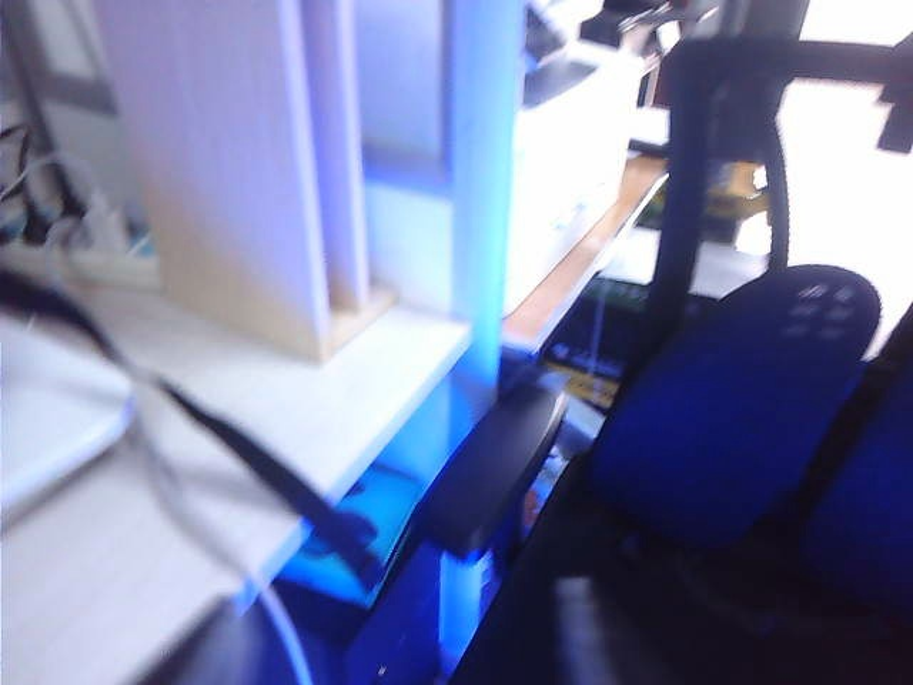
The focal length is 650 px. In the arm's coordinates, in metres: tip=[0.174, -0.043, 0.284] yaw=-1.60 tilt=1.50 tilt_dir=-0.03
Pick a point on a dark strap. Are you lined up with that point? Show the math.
Dark strap: at (20, 293)
Where the gripper would land, going straight down: below the picture
Error right in the picture ≈ -0.276 m
Error up in the picture ≈ 0.308 m
Picture right, in the arm's axes = (cos(yaw), sin(yaw)) = (cos(-1.60), sin(-1.60)) = (-0.029, -1.000)
Picture up, in the arm's axes = (-sin(yaw), cos(yaw)) = (1.000, -0.029)
Move = error right × picture right + error up × picture up = -0.276 × (-0.029, -1.000) + 0.308 × (1.000, -0.029) = (0.316, 0.267) m
Goal = tip + move = (0.174, -0.043) + (0.316, 0.267) = (0.490, 0.224) m
Distance to move = √(0.316² + 0.267²) = 0.414 m
Lined up (within 0.02 m)? 0.414 ≥ 0.02, so no
